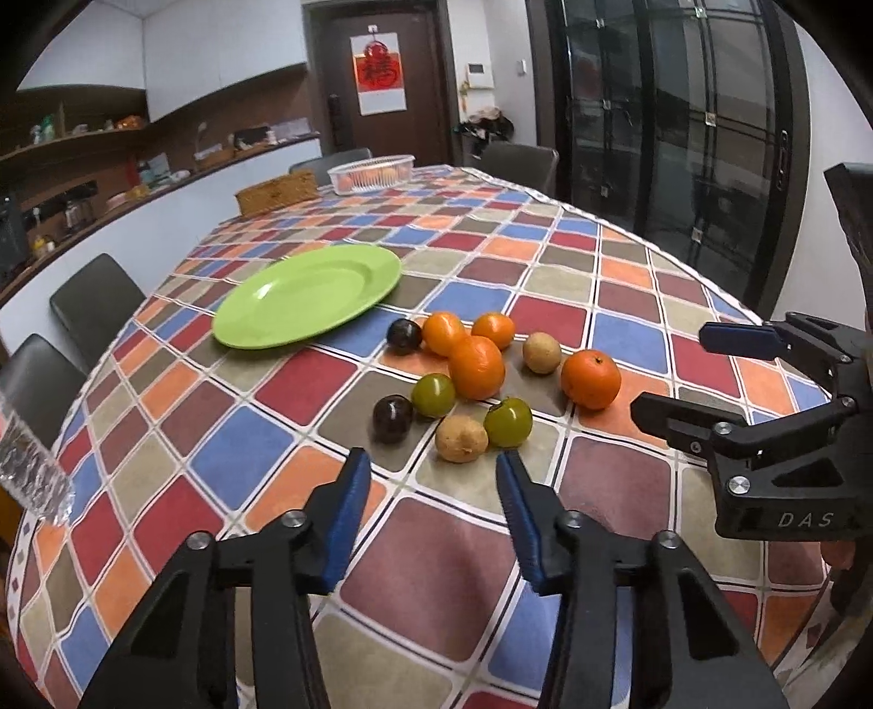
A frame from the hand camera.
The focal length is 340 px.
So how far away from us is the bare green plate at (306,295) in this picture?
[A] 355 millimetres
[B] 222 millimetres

[A]

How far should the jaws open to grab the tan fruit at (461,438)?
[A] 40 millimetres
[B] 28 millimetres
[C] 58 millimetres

[B]

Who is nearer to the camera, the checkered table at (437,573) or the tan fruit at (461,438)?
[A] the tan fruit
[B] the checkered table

[B]

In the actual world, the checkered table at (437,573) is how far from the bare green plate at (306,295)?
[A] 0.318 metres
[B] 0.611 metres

[A]

